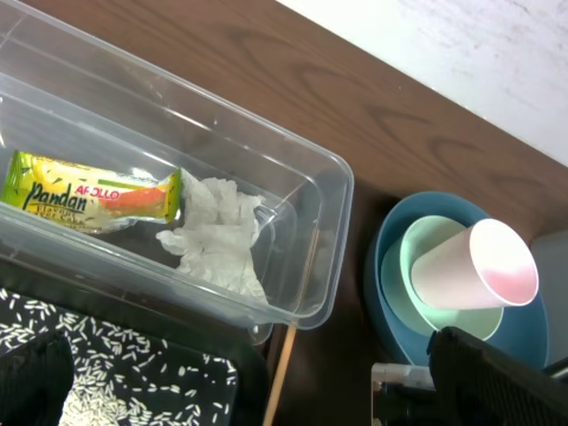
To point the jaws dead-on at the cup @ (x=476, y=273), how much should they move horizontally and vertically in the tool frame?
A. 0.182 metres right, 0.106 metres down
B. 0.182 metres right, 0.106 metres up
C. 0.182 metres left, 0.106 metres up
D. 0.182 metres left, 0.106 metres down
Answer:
A. 0.182 metres right, 0.106 metres down
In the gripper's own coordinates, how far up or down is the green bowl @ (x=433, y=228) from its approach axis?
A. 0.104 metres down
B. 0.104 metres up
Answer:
A. 0.104 metres down
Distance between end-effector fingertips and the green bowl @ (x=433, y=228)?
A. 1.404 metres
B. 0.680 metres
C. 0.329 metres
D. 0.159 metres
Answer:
C. 0.329 metres
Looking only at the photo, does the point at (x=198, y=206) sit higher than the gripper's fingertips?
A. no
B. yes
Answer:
B. yes
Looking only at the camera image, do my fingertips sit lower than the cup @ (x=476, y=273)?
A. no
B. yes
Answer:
B. yes
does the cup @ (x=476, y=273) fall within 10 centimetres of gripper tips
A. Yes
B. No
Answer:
B. No
